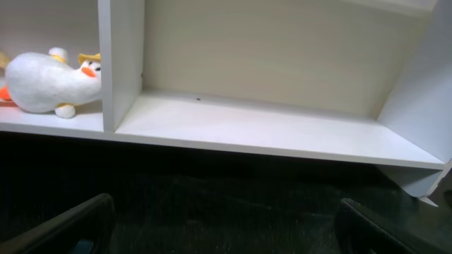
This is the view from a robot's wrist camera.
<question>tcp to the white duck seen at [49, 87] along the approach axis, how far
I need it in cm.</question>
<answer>20.5 cm.</answer>
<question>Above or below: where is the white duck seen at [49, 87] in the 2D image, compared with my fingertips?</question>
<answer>In the 2D image, the white duck seen at [49, 87] is above the fingertips.</answer>
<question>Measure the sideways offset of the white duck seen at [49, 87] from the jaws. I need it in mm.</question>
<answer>Maybe 227 mm left.</answer>
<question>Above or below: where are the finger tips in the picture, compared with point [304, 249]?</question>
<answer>The finger tips appear above point [304, 249] in the picture.</answer>
